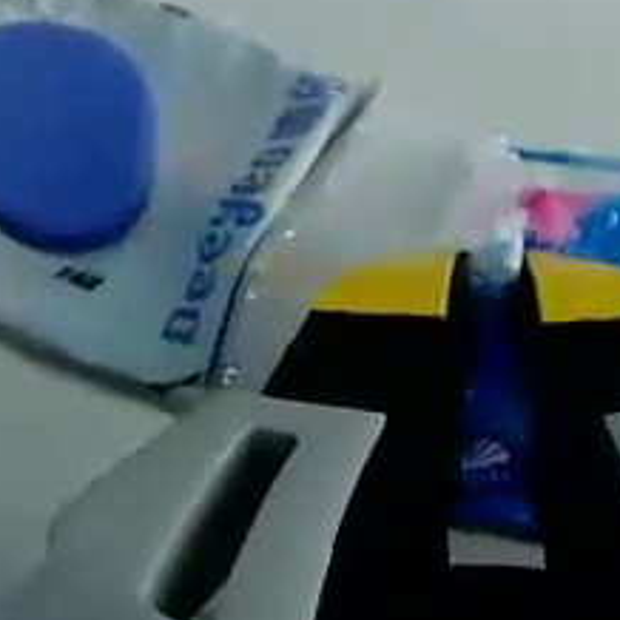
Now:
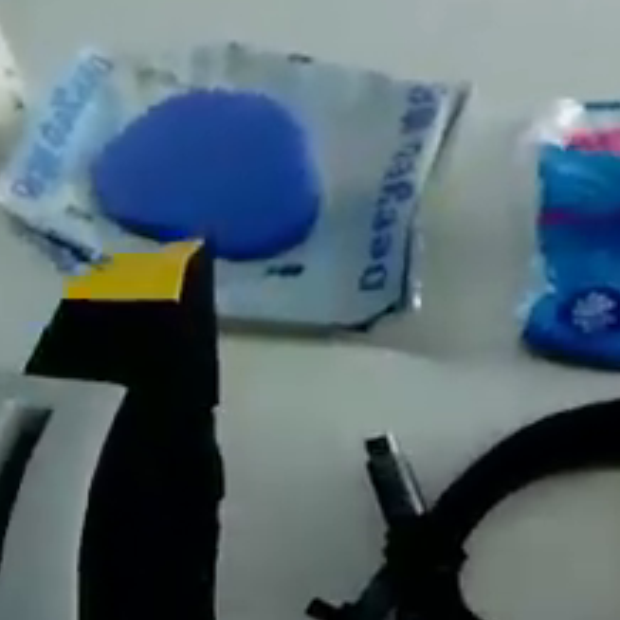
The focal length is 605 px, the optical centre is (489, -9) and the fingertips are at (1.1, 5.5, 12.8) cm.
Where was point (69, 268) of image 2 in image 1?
out of view
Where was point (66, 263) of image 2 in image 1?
out of view
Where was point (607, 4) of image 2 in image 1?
[566, 30]
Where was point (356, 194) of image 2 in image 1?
[193, 203]
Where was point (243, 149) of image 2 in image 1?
[76, 104]
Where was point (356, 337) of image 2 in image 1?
[156, 403]
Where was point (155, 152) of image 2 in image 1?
out of view
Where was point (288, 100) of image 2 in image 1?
[146, 59]
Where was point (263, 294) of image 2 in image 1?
[46, 304]
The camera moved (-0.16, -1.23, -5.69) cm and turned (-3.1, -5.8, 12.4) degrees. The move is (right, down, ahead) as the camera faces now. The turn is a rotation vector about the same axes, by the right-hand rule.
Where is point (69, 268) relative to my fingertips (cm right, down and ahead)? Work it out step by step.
In image 1: out of view, so can't triangulate
Depth by eye ≈ 17.8 cm
Right of the camera ≈ -16.7 cm
Down from the camera ≈ 11.0 cm
From the fingertips = (right, down, depth) − fingertips = (-16.7, 11.0, 17.8) − (1.1, 5.5, 12.8) = (-17.8, 5.5, 5.0) cm
Between the fingers? no
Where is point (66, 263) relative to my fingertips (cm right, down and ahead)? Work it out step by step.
In image 1: out of view, so can't triangulate
Depth by eye ≈ 17.8 cm
Right of the camera ≈ -16.8 cm
Down from the camera ≈ 10.8 cm
From the fingertips = (right, down, depth) − fingertips = (-16.8, 10.8, 17.8) − (1.1, 5.5, 12.8) = (-17.9, 5.3, 5.0) cm
Between the fingers? no
